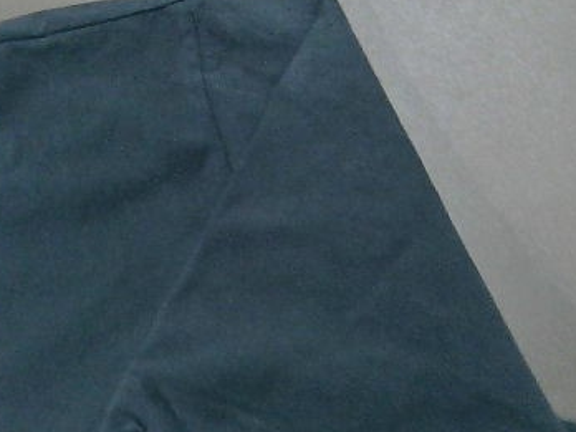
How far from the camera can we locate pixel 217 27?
12.37 inches

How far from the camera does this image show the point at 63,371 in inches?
11.37

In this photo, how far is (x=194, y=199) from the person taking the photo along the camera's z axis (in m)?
0.297

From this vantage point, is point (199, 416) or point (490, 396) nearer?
point (490, 396)

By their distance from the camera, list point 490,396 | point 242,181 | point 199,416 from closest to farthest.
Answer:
point 490,396 → point 199,416 → point 242,181

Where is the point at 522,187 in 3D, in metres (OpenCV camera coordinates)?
(0.080, -0.009, 0.273)

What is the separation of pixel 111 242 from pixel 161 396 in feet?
0.232

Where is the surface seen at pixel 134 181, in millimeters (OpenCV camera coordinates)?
(-61, -14, 305)

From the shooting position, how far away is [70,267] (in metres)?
0.301

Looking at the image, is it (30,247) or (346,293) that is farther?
(30,247)

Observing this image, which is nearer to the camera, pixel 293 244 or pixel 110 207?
pixel 293 244

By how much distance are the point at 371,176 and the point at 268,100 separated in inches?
1.97

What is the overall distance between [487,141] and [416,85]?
1.35 inches

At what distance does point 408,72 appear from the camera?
0.295m

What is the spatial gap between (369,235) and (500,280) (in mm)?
46

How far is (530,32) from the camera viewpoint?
28.9 cm

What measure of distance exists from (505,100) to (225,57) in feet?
0.354

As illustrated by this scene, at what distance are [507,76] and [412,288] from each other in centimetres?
8.8

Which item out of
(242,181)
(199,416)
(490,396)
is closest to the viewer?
(490,396)

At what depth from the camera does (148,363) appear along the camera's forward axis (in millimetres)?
262

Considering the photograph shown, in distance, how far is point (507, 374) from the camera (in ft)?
0.768

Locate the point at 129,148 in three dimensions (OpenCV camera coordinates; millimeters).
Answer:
(-64, -28, 309)

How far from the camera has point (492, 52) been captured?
29.0 cm
